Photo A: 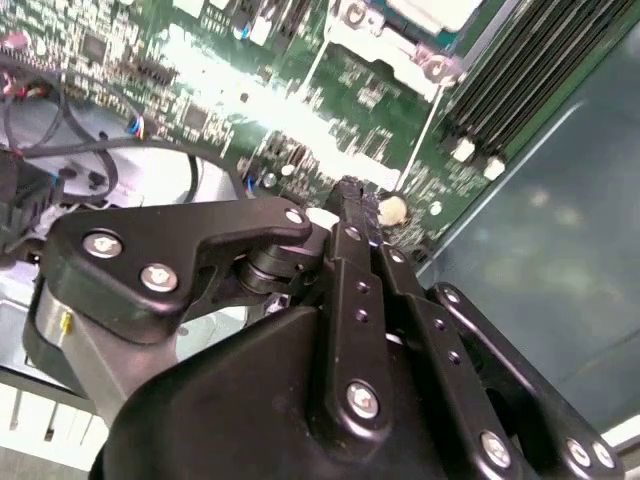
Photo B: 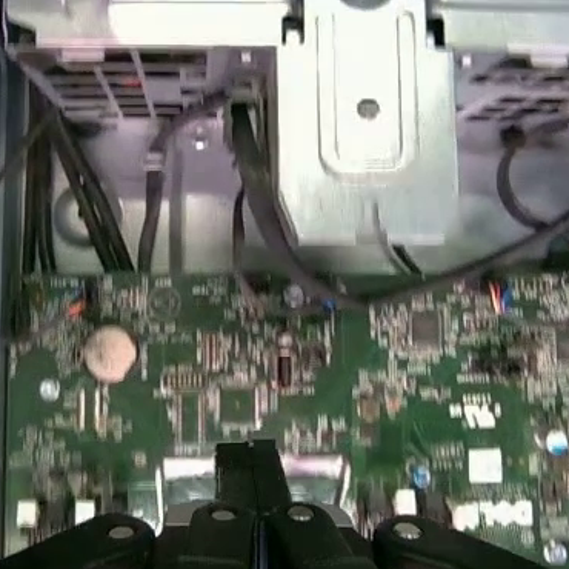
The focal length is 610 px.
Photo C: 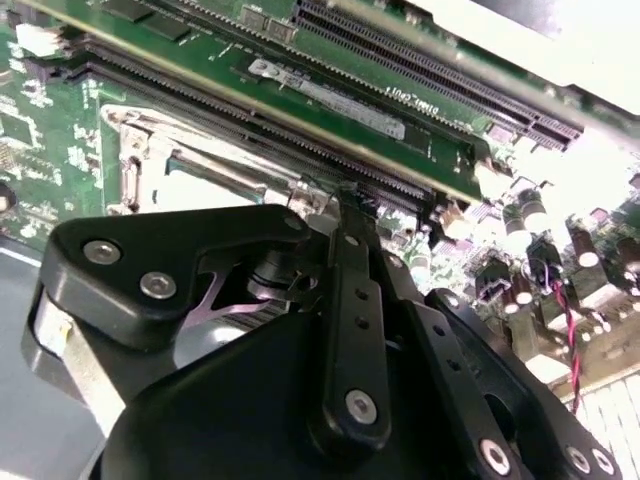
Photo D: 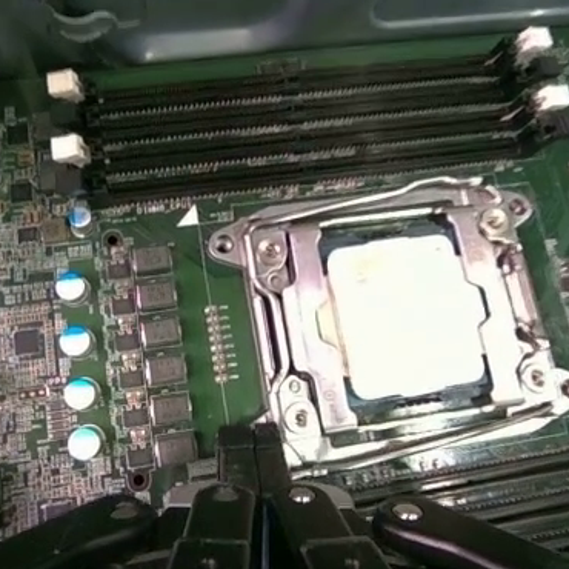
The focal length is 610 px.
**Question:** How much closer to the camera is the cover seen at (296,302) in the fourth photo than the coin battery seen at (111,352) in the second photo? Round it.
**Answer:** 0.06 meters

